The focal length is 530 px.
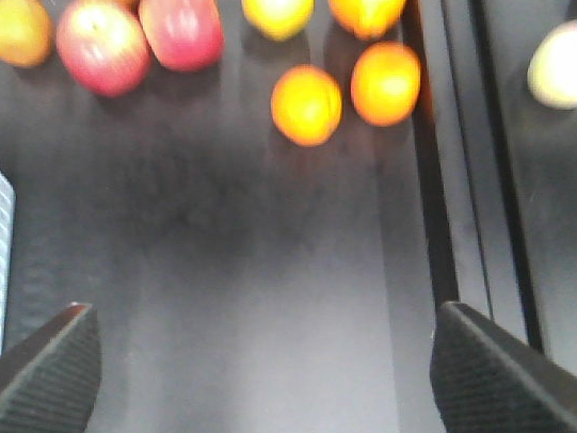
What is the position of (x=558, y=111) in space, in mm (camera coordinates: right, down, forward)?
(300, -117, 605)

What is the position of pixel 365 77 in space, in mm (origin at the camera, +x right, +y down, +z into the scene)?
(80, -144, 551)

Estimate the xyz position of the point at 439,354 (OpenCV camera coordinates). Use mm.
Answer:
(33, 30, 119)

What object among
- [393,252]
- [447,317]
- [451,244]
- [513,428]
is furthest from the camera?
[393,252]

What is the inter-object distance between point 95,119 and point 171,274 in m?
0.209

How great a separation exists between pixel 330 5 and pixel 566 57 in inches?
10.66

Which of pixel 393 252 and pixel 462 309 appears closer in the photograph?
pixel 462 309

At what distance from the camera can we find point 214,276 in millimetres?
535

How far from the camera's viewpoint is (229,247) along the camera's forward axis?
546 millimetres

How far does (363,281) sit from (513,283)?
0.446ft

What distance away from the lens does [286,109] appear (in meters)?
0.541

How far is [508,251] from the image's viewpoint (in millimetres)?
478

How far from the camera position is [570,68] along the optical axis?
0.558 meters

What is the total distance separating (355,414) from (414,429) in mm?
53

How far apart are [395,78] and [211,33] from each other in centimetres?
20.1

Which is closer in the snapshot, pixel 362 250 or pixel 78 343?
pixel 78 343

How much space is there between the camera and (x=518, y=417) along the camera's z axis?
0.089 m

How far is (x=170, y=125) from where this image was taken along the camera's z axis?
59.9 centimetres

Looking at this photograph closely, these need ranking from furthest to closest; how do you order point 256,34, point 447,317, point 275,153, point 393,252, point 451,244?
point 256,34, point 275,153, point 393,252, point 451,244, point 447,317

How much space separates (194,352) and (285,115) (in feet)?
0.829

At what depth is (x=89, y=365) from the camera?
0.111 m

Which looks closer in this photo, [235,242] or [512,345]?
[512,345]

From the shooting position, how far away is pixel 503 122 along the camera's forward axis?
552mm
